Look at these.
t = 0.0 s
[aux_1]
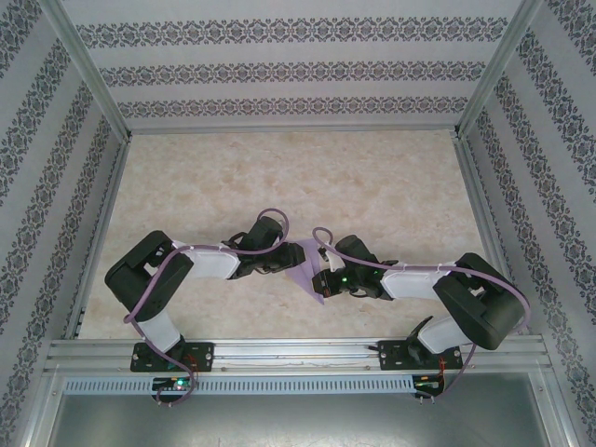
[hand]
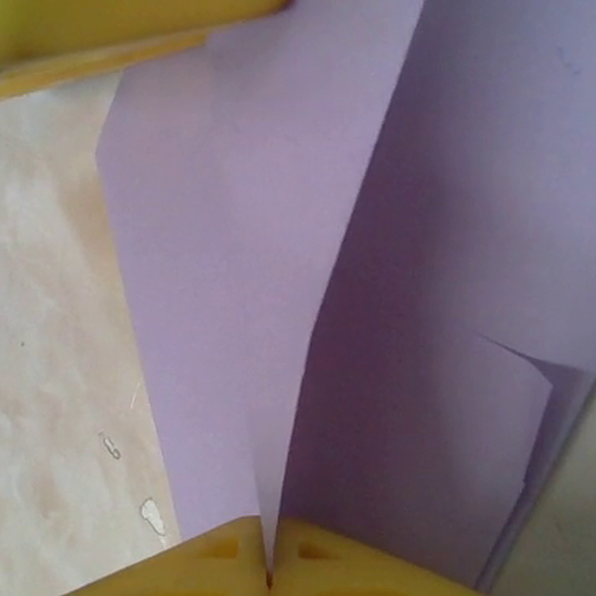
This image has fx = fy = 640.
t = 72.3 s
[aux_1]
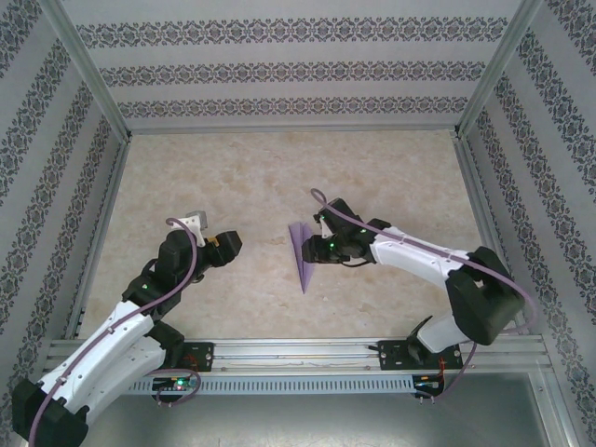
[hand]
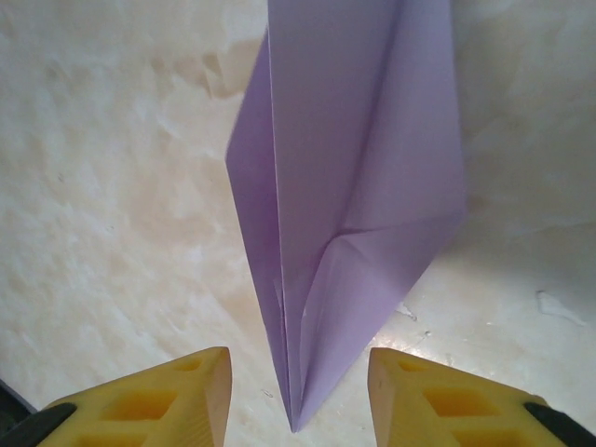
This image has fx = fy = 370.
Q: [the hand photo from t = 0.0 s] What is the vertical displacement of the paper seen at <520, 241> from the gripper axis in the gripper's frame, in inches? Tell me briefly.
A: A correction of 1.8 inches up.
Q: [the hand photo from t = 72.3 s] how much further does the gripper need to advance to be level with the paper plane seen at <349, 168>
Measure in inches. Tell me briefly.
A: Roughly 2.7 inches.
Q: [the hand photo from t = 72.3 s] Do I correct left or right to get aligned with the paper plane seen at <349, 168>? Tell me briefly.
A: Easy: right.
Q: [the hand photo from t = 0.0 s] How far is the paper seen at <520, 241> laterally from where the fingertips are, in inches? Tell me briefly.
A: Estimate: 1.2 inches to the right.
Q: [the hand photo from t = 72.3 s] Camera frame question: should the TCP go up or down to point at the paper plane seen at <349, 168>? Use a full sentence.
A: It has to go up to point at the paper plane seen at <349, 168>.
